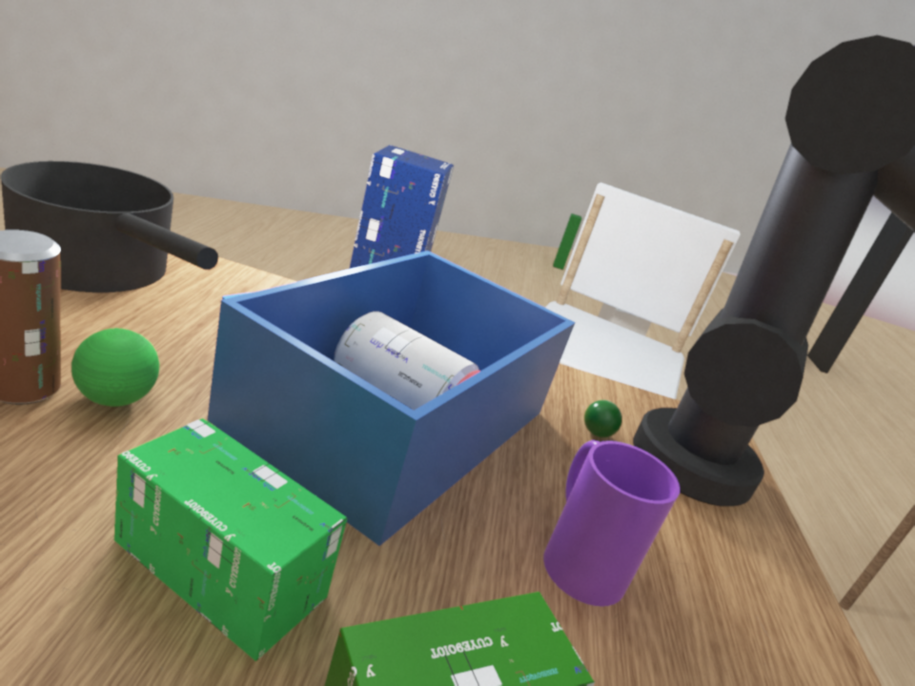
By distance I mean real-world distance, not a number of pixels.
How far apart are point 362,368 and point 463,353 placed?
0.178 meters

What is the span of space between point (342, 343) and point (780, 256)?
16.48 inches

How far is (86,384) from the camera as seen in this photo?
51.2cm

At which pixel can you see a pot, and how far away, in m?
[99,235], 0.674 m

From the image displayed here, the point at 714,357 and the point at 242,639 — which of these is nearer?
the point at 242,639

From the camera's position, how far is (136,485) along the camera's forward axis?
1.295 feet

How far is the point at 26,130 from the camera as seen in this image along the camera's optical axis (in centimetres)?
293.4

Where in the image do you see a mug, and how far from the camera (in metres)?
(608, 520), 0.461 metres

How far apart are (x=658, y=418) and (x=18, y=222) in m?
0.723

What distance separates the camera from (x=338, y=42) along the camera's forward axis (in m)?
3.221

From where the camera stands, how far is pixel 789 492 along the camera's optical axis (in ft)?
7.526

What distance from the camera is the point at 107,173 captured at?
79.4 centimetres

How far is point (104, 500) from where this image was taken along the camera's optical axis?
456mm

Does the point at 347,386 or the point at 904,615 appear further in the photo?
the point at 904,615

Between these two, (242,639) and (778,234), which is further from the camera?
(778,234)

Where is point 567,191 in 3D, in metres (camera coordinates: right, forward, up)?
(0.722, 4.161, 0.997)

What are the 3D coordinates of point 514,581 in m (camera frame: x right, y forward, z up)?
(0.044, 0.494, -0.186)

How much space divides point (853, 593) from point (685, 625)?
1.646m

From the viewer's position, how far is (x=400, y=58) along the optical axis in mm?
3368
